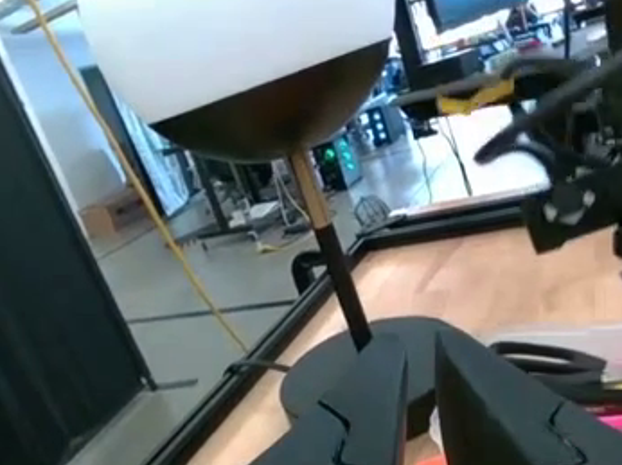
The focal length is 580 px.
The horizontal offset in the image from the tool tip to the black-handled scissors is 0.13 metres right.
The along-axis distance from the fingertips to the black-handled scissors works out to 0.24 metres.
